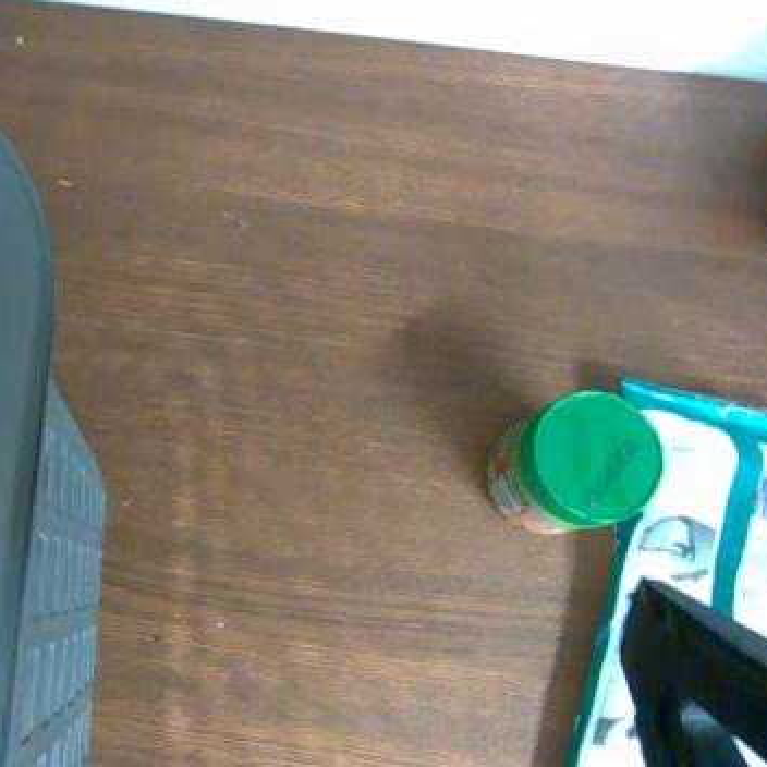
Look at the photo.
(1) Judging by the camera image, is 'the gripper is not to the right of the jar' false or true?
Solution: true
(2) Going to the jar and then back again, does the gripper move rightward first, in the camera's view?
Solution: yes
